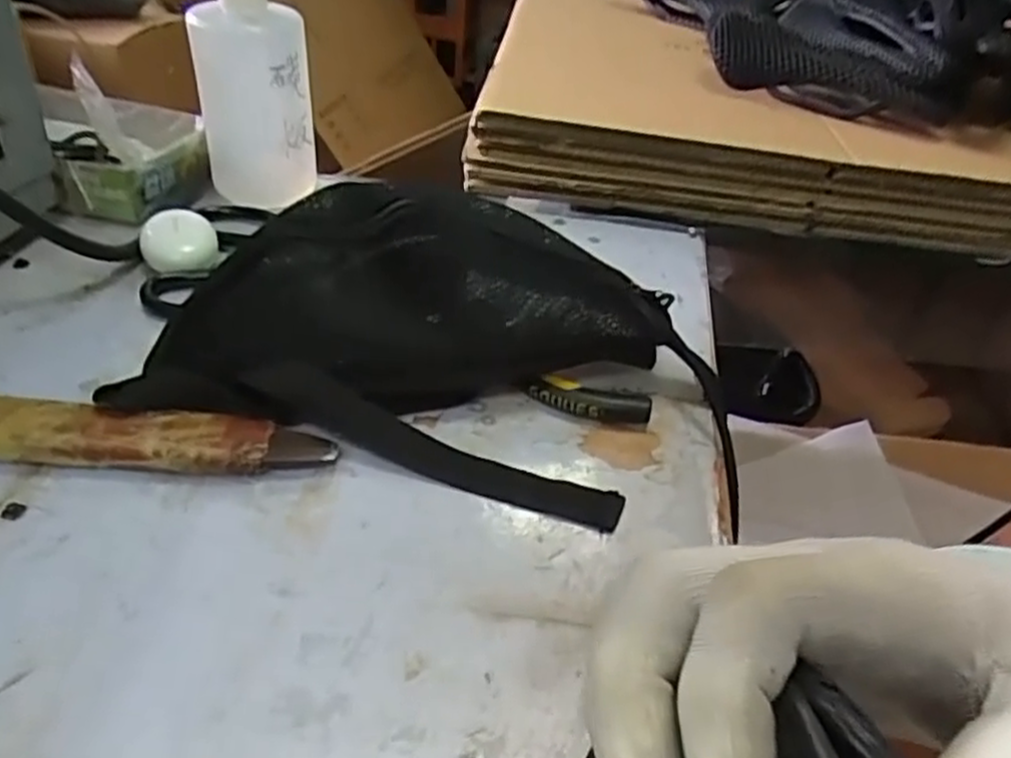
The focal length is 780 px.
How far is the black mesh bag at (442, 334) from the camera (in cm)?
42.1
